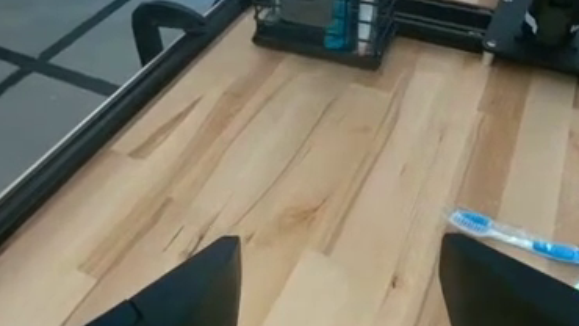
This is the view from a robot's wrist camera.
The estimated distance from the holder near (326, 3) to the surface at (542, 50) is 0.24m.
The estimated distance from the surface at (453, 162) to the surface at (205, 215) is 0.23m.
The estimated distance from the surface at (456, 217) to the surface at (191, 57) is 0.35m.
